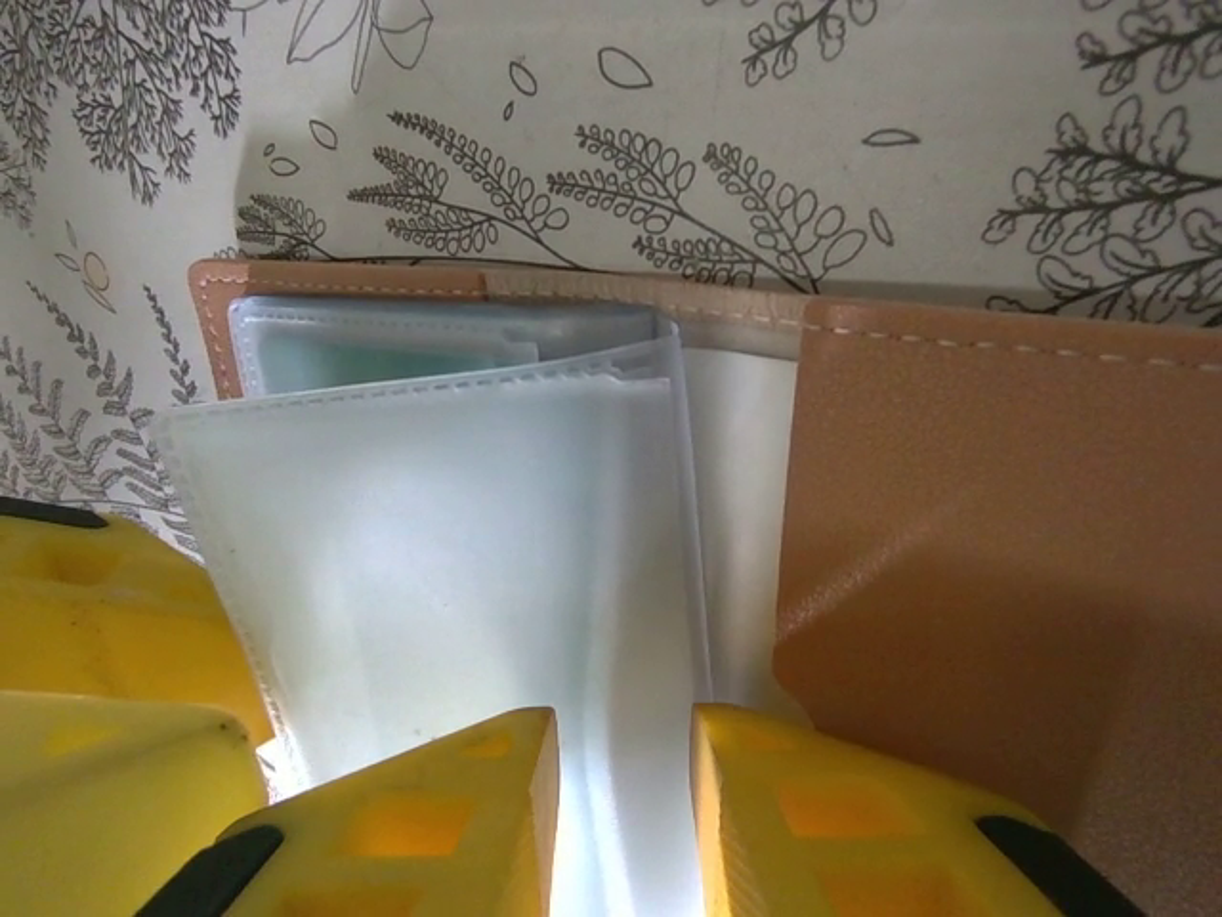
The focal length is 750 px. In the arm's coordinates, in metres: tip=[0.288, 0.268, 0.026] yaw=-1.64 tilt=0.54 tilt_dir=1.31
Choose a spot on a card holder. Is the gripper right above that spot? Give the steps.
Card holder: at (443, 553)
Where the gripper would land: (638, 727)
Gap right in the image ≈ -0.026 m
Gap up in the image ≈ 0.020 m
Image right, in the arm's axes = (cos(yaw), sin(yaw)) = (cos(-1.64), sin(-1.64)) = (-0.069, -0.998)
Image up, in the arm's axes = (-sin(yaw), cos(yaw)) = (0.998, -0.069)
Move = gap right × image right + gap up × image up = -0.026 × (-0.069, -0.998) + 0.020 × (0.998, -0.069) = (0.022, 0.025) m
New position = tip + move = (0.288, 0.268) + (0.022, 0.025) = (0.310, 0.293) m
Length of the move = √(0.022² + 0.025²) = 0.033 m
Lined up (within 0.02 m)? 0.033 ≥ 0.02, so no
